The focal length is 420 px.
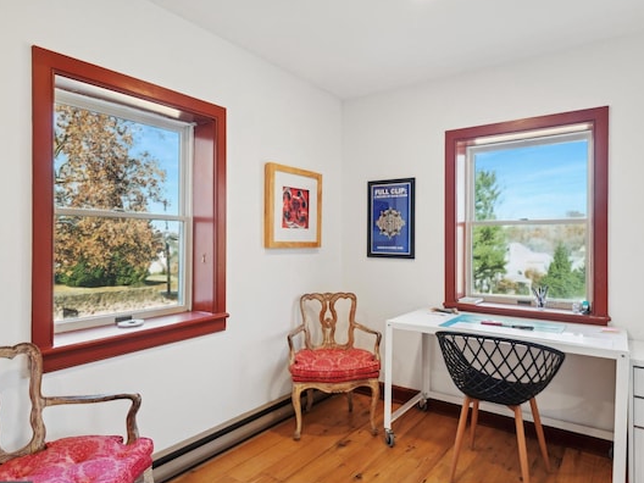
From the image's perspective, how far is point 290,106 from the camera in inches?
125

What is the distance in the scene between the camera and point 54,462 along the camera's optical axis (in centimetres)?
160

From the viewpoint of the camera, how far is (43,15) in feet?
6.15

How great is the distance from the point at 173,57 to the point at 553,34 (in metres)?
2.23

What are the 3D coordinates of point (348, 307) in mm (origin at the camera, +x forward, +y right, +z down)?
(3610, 233, 582)

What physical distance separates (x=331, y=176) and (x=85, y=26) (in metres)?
2.04

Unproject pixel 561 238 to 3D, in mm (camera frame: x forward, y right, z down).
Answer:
(2801, 1657, -20)

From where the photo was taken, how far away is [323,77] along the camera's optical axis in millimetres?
3225

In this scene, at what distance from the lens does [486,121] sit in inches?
117

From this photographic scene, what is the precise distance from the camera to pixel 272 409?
296cm

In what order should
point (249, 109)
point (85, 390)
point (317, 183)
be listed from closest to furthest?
point (85, 390) < point (249, 109) < point (317, 183)

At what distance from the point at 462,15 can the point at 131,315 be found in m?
2.52

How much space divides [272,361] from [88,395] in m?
1.32

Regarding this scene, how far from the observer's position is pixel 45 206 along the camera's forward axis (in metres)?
1.86

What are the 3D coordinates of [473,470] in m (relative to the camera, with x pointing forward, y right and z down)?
(2.33, 0.88, 1.32)

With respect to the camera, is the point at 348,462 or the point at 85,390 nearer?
the point at 85,390

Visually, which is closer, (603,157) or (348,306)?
(603,157)

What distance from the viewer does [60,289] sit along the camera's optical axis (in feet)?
7.02

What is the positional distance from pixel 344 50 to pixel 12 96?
1849 millimetres

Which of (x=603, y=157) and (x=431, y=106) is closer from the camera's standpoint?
(x=603, y=157)

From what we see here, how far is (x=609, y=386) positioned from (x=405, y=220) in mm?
1750

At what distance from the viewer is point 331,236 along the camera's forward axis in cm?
359

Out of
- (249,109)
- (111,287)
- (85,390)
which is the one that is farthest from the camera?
(249,109)
